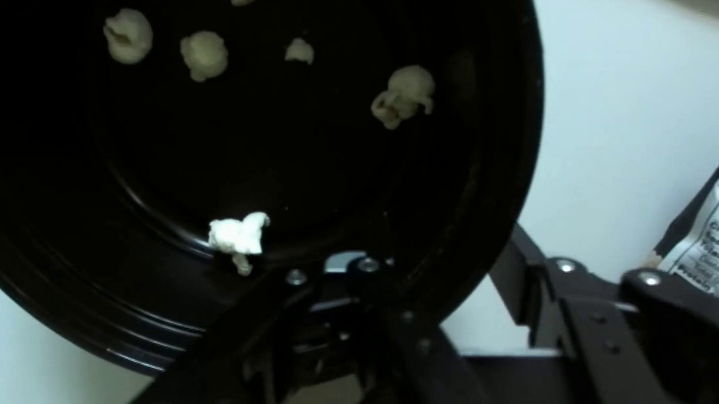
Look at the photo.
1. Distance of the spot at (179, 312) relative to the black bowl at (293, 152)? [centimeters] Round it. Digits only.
7
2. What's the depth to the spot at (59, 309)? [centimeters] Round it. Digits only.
16
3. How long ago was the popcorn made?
The photo can't show how long ago the popcorn was made.
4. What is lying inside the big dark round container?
Pieces of popcorn
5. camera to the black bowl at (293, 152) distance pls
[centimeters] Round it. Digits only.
19
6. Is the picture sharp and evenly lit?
No, it's a bit soft and unevenly lit
